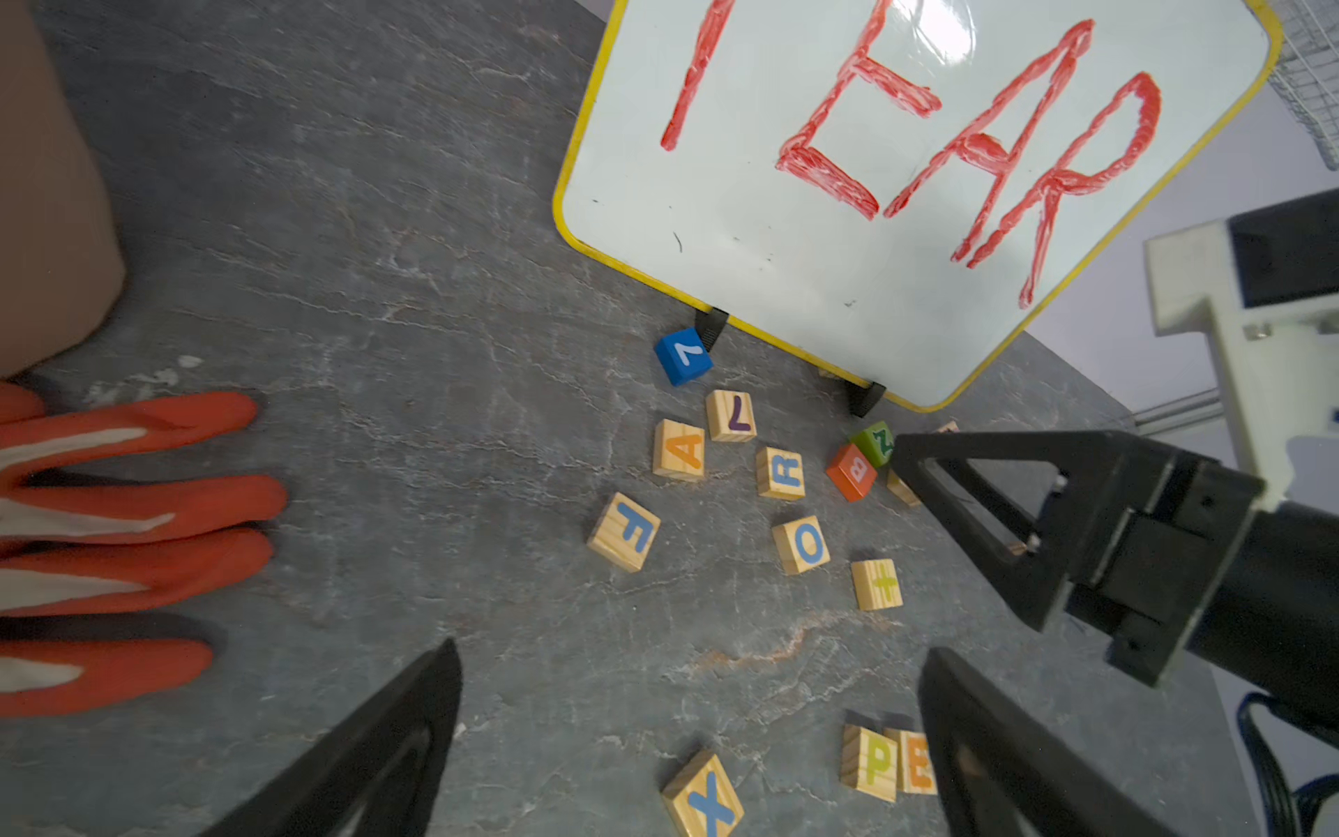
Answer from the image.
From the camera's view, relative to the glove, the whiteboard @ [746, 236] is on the right.
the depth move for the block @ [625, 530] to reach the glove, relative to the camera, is closer
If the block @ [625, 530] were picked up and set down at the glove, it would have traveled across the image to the left.
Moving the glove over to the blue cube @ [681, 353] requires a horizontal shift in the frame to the right.
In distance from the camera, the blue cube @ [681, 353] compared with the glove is farther.
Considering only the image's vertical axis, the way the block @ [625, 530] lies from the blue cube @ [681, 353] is down.
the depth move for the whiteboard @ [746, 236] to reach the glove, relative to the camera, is closer
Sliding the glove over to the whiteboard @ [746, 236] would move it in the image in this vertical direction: up.
